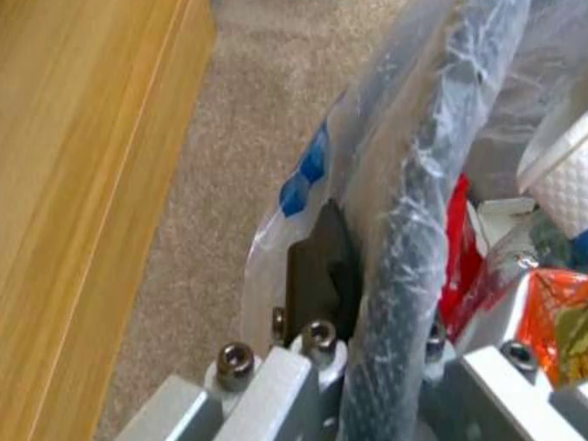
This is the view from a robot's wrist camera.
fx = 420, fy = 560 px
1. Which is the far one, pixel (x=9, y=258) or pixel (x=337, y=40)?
pixel (x=337, y=40)
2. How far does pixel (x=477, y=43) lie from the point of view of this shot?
9.2 centimetres
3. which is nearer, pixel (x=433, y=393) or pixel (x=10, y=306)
pixel (x=433, y=393)
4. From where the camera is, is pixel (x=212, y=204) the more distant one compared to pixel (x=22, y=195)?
yes
